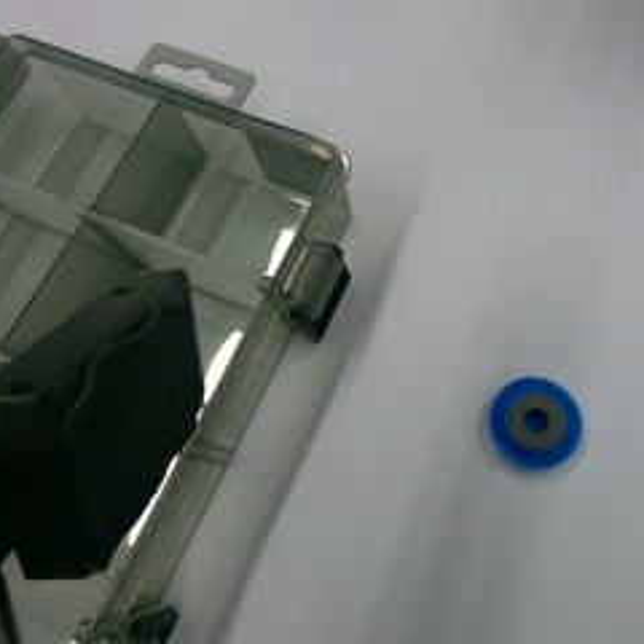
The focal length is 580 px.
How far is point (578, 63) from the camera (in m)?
0.236
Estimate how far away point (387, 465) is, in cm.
18.9
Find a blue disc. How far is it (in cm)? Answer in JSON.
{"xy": [535, 414], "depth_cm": 18.6}
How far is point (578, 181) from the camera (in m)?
0.218
